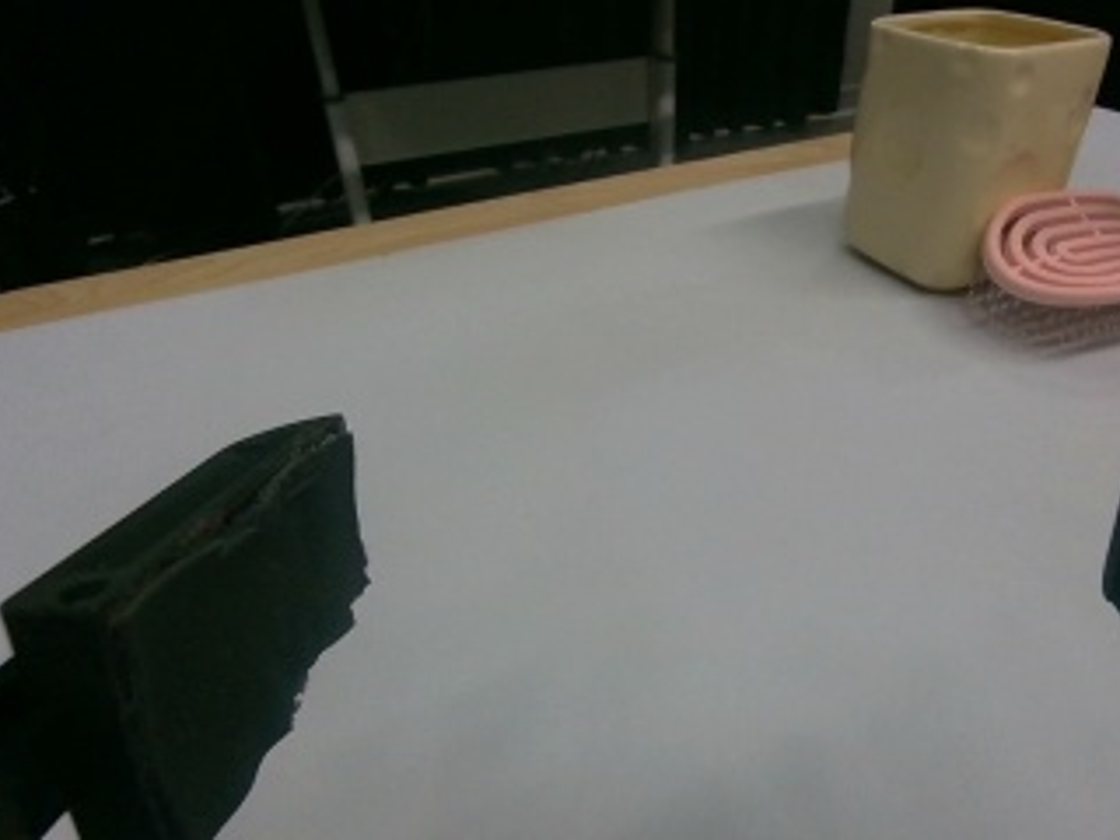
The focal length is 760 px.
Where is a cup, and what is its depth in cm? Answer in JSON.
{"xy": [985, 78], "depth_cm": 30.4}
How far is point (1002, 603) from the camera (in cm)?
21.9
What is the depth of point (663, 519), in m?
0.246
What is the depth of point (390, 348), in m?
0.326
